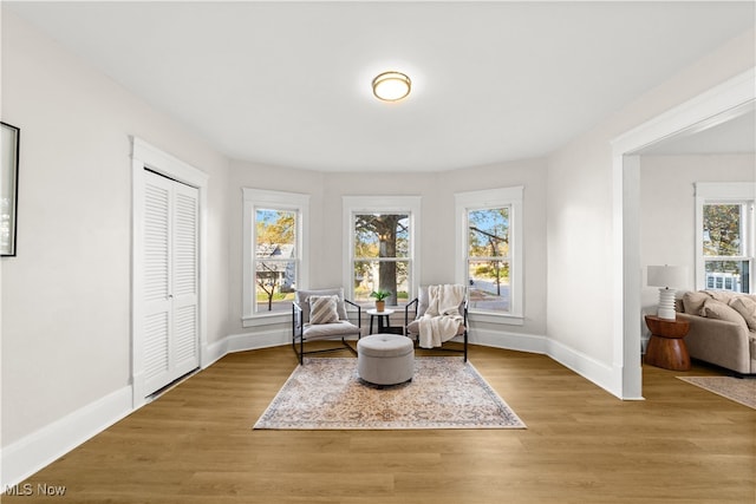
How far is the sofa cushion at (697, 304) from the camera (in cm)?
410.9
